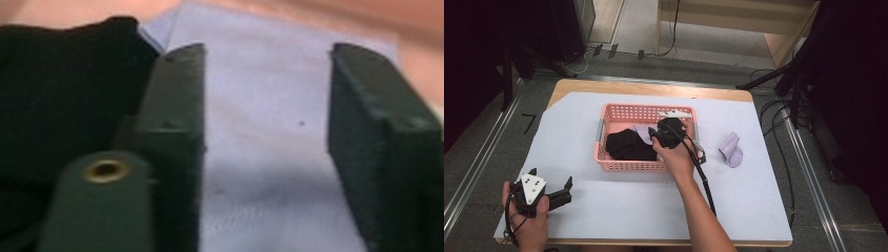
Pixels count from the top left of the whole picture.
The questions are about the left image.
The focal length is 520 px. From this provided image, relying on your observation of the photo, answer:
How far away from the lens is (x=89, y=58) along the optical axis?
206 mm

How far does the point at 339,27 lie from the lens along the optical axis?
8.07 inches

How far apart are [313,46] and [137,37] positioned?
0.070 meters

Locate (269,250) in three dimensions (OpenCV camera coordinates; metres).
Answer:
(0.014, 0.035, 0.151)

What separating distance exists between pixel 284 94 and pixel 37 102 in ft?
0.310

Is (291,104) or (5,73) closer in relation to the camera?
(291,104)

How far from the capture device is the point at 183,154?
0.076 metres

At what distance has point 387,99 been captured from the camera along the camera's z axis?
83 mm

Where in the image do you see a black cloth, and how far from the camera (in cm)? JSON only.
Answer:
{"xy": [8, 99], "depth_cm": 20.4}

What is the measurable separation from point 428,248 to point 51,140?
147 mm

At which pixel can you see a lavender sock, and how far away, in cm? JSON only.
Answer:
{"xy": [265, 104], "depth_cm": 18.3}

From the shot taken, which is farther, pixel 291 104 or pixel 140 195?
pixel 291 104

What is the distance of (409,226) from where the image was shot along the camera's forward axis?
0.264ft

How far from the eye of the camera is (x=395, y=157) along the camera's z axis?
0.251 ft

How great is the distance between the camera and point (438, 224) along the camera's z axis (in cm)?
7.5

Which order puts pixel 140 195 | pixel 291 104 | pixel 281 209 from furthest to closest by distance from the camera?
pixel 291 104
pixel 281 209
pixel 140 195

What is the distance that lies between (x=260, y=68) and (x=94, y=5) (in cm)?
8.7

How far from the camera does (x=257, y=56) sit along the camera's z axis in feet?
0.638

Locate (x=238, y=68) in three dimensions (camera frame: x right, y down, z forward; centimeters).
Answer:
(0.6, -2.2, 19.2)
